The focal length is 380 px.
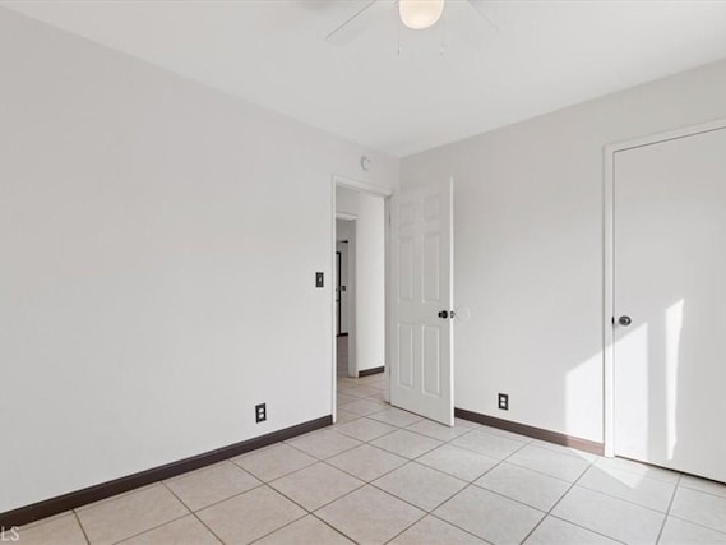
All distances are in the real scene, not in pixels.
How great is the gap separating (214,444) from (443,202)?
8.31 feet

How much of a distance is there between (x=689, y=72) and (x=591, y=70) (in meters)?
0.60

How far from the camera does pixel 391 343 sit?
3808mm

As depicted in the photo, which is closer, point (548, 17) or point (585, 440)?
point (548, 17)

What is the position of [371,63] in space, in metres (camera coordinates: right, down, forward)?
(0.05, -1.24, 2.26)

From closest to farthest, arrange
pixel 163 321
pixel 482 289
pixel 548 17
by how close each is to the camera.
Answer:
pixel 548 17 < pixel 163 321 < pixel 482 289

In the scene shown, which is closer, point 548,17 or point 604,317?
point 548,17

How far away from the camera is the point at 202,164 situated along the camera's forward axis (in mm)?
2492

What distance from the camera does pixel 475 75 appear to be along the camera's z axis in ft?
7.89

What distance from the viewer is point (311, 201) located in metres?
3.15

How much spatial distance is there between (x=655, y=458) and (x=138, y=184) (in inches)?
142

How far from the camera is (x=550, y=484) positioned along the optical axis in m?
2.27

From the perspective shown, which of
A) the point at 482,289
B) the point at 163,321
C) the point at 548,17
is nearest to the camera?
the point at 548,17

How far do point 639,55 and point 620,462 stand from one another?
2.52 metres

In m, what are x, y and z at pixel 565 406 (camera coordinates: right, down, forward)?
(1.49, 0.98, 2.82)

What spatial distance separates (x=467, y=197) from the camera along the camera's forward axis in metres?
3.42

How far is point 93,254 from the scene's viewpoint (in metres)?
2.04

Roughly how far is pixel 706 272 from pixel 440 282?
5.54ft

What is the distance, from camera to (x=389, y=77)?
2.42m

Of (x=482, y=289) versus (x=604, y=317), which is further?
(x=482, y=289)

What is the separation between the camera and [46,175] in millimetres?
1905

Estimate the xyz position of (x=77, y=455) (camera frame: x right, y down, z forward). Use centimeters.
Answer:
(-150, 96, 198)

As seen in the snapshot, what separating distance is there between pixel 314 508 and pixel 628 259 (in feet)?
8.13
